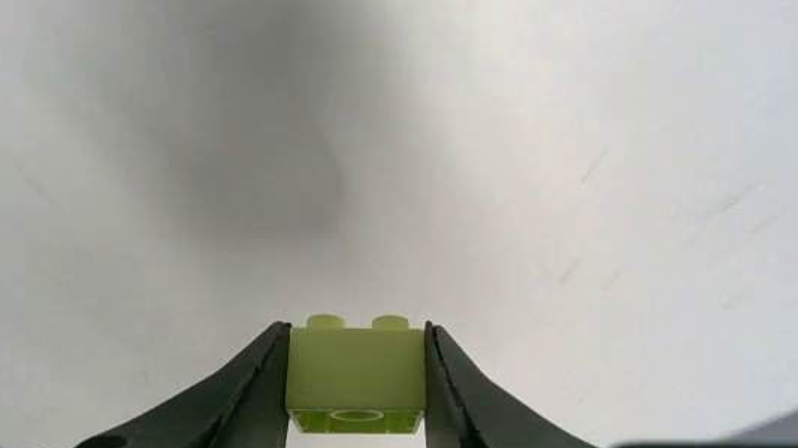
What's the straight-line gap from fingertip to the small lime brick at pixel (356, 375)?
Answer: 0.7 inches.
